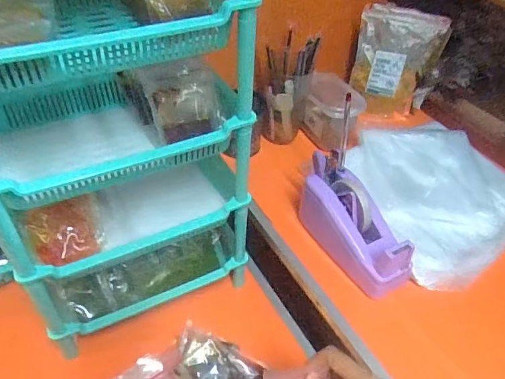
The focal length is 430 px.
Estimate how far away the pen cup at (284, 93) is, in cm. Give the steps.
Endpoints: (292, 29), (265, 138)
True size ≈ 20.5 cm
Size in pixels = √((292 - 265)² + (138 - 29)²) = 112 px
Distance = focal length × true size / size in pixels = 430 × 20.5 / 112 = 78.7 cm
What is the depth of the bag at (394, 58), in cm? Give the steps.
Endpoints: (410, 8), (383, 115)
True size ≈ 21.8 cm
Size in pixels = √((410 - 383)² + (115 - 8)²) = 110 px
Distance = focal length × true size / size in pixels = 430 × 21.8 / 110 = 85.2 cm
